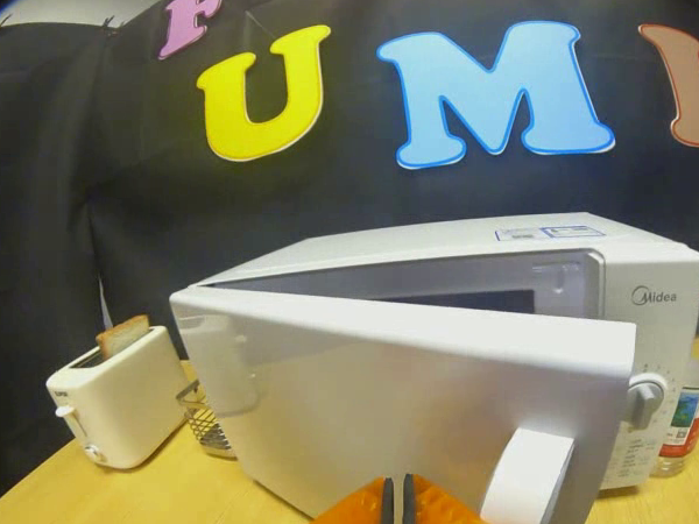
I'm trying to figure out how much farther back the white microwave located at (636, 280) is than the point at (433, 324). Any idea? Use cm.

around 4.0 cm

Say how far the white toaster located at (120, 396) is from the white microwave located at (636, 280). Use cm.

around 55.8 cm

Depth reading at the white toaster located at (120, 396)? Use cm.

around 41.2 cm

What depth would a depth sensor at the camera report for the point at (357, 178)? Use cm.

around 65.2 cm

What depth would a depth sensor at the camera report for the point at (228, 118)? Use cm.

around 71.5 cm

Say the depth of the point at (315, 358). Use cm.

around 16.9 cm

Need the farther of the point at (167, 250) and the point at (512, 170) from the camera.

the point at (167, 250)

